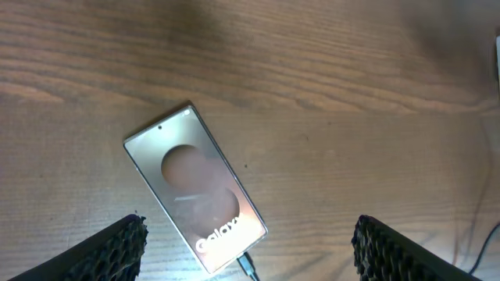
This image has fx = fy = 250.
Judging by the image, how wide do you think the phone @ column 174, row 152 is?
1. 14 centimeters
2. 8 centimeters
2
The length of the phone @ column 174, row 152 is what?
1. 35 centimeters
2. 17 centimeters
2
